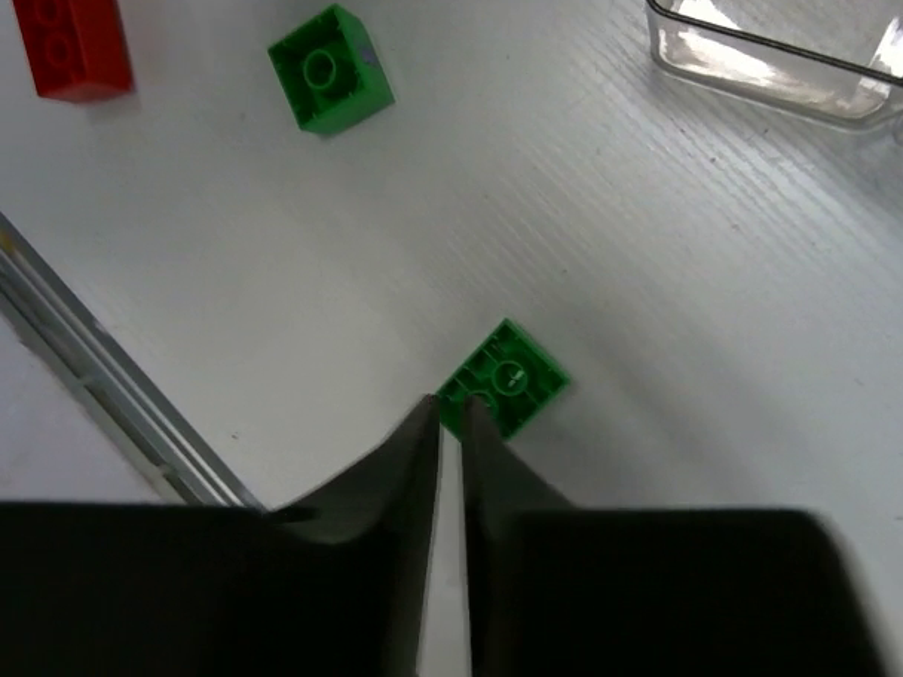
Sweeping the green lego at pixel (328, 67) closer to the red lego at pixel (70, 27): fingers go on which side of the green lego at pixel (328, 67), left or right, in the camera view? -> right
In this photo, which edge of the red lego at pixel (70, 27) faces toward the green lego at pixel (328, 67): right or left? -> right
